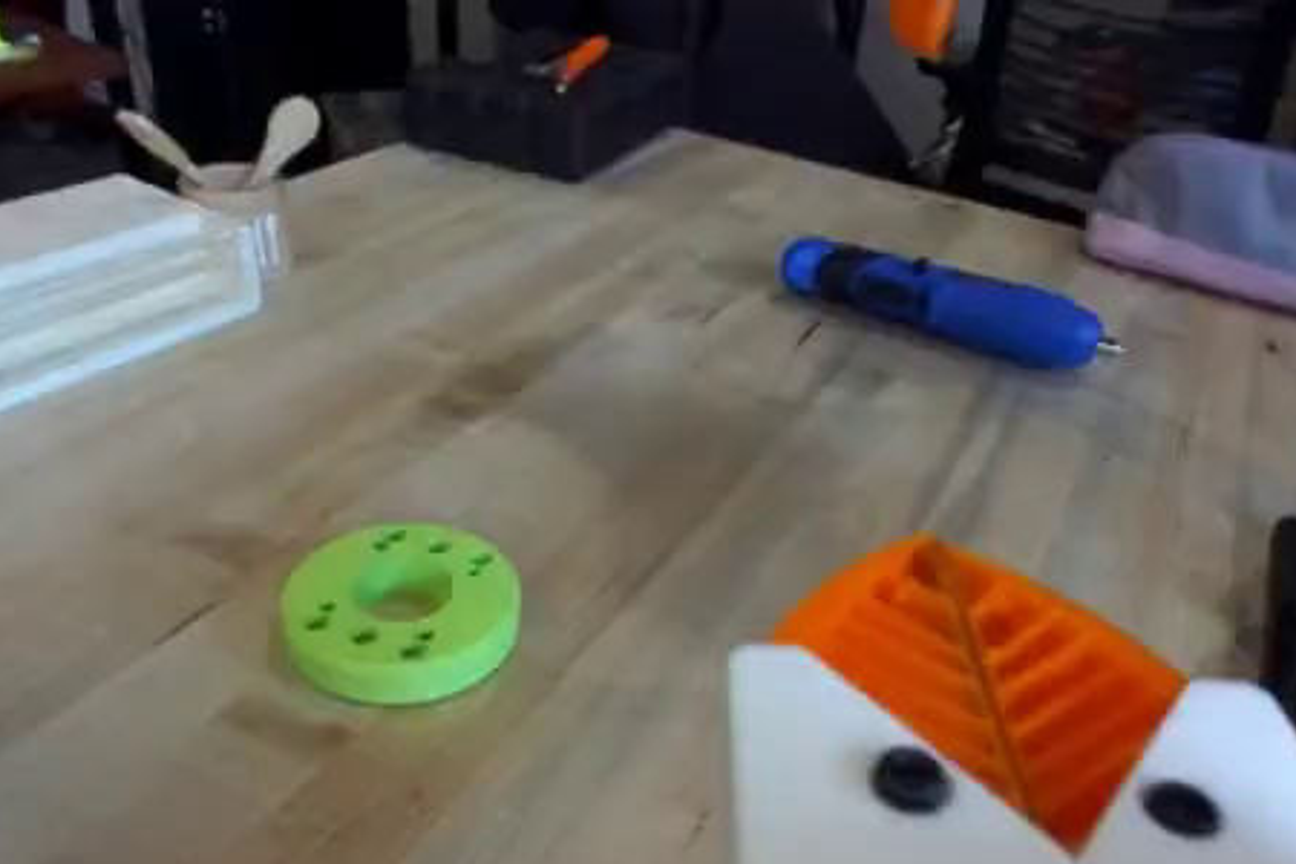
the lime-green round disc at (x=404, y=594) est. width = 87 mm
measured depth of the lime-green round disc at (x=404, y=594) = 412 mm
